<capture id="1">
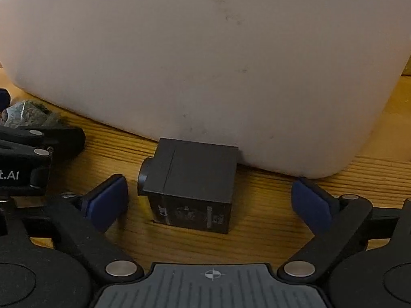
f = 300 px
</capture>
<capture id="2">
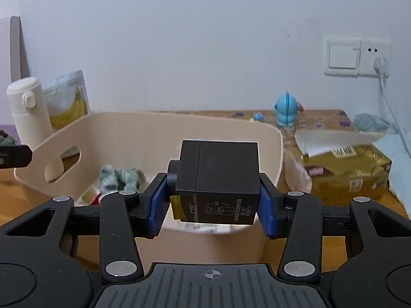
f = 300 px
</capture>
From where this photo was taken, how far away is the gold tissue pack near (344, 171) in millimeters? The gold tissue pack near (344, 171) is at a depth of 356 mm.
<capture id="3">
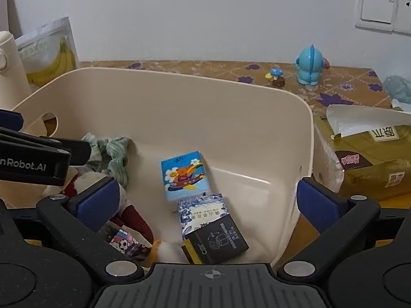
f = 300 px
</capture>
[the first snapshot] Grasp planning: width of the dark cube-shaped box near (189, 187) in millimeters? The width across the dark cube-shaped box near (189, 187) works out to 42 mm.
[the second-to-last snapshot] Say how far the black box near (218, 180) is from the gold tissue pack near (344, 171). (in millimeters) As the crow flies, the black box near (218, 180) to the gold tissue pack near (344, 171) is 296 mm.
